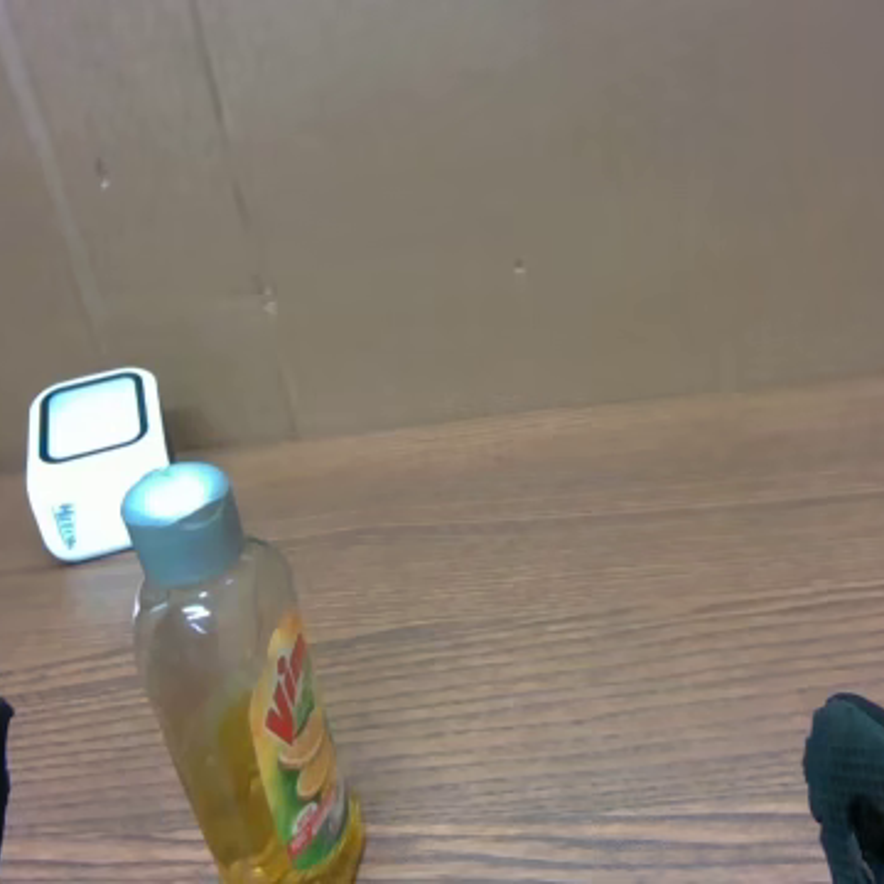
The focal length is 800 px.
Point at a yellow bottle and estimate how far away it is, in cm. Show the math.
Position in the image: (219, 627)
Edges: (153, 706), (310, 659)
Span in the image = √((310 − 153)² + (706 − 659)²) = 164 px
True span ≈ 4.8 cm
Depth = focal length × true span / span in the image = 800 × 4.8 / 164 = 23.4 cm
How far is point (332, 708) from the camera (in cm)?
36.8
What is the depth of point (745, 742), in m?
0.314
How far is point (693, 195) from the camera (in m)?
0.561
